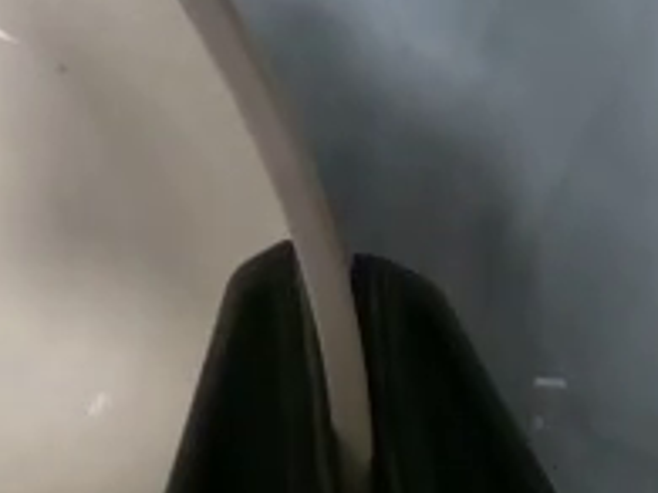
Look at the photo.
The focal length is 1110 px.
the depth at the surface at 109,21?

141 millimetres from the camera.

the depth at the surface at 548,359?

629 millimetres from the camera.

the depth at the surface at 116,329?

152 millimetres from the camera.

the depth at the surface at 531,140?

626 millimetres from the camera.

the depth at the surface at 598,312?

624 millimetres from the camera.

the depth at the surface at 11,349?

157 millimetres from the camera.

